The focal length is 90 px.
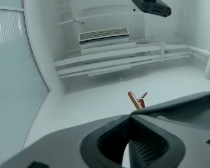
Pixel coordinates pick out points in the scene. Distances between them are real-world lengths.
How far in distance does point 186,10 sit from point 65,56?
290.2cm

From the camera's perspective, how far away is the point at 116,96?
120.4 centimetres

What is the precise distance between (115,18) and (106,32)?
584mm

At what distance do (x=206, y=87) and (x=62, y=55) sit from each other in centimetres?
257.3

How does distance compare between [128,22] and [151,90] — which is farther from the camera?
[128,22]

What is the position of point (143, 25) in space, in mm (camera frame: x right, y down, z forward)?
(763, -1251, 1475)

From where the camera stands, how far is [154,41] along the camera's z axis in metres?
1.443

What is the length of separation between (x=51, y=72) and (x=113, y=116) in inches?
39.94

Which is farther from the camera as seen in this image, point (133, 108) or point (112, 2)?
point (112, 2)

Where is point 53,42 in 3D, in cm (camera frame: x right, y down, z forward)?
(-84.5, -61.1, 126.3)

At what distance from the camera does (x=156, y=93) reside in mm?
1055

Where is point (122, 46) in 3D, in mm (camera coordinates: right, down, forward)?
(259, -587, 1255)

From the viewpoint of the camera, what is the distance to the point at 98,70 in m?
1.364

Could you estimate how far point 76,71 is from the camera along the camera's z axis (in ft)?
4.427

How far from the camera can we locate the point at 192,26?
104.5cm

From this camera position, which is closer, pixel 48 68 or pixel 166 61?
pixel 48 68

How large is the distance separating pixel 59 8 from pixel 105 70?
1559 millimetres

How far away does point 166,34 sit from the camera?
149.8cm

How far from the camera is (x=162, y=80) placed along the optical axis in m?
1.216

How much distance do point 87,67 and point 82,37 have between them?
458 mm

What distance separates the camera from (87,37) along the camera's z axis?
119.9cm
